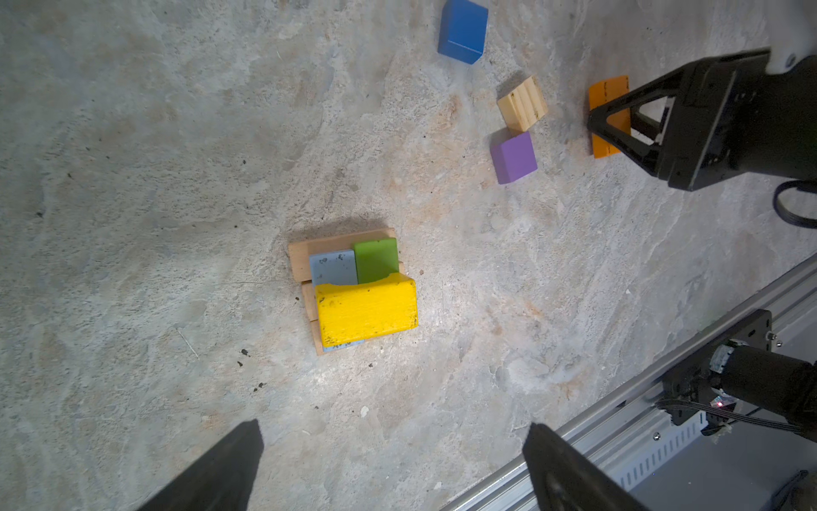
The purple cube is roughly 1.3 inches across.
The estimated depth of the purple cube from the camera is 9.1 inches.
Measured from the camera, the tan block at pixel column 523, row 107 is 8.9 inches away.
